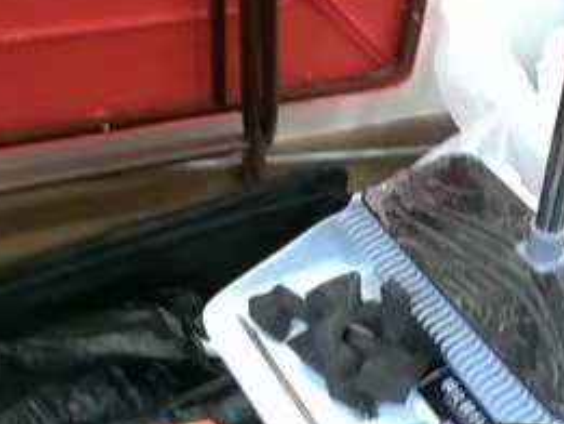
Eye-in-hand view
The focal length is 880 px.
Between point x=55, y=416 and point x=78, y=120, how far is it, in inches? My estimate is 15.2 in.
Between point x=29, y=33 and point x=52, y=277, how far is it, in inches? My estimate is 12.2 in.
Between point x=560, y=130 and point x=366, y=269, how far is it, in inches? My estimate is 6.5 in.
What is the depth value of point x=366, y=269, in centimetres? The depth is 60.6 cm.
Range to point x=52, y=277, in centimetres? I'd estimate 79.0 cm.
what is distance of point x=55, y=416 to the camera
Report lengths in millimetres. Maybe 810 mm.
